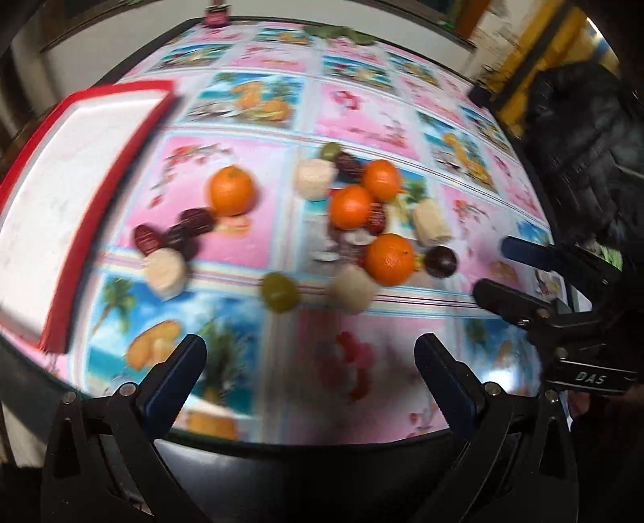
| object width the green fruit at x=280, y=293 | 23 millimetres |
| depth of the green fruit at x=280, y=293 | 152 millimetres |
